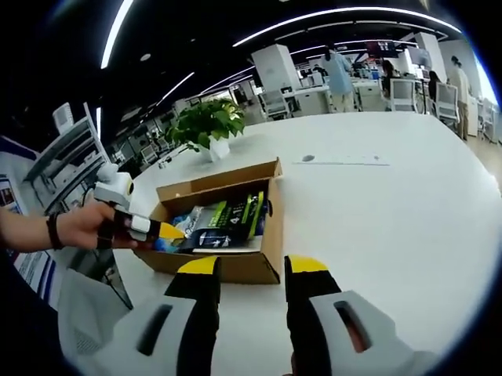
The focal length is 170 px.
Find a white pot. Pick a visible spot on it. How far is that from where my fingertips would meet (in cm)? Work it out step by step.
Where the fingertips would meet: at (265, 252), depth ≈ 12.8 cm
White pot: at (218, 150), depth ≈ 75.5 cm
Ahead = object depth - fingertip depth = 75.5 - 12.8 = 62.7 cm
Right of the fingertips ≈ -16.7 cm
Down from the fingertips ≈ -21.7 cm
Total distance = √(ahead² + right² + down²) = √(62.7² + (-16.7)² + (-21.7)²) = 68.4 cm
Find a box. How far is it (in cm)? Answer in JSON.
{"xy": [260, 266], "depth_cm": 18.4}
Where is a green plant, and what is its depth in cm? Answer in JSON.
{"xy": [218, 117], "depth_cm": 61.2}
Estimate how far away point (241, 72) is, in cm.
500.4
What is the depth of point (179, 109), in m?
5.417
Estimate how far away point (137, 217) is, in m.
0.216
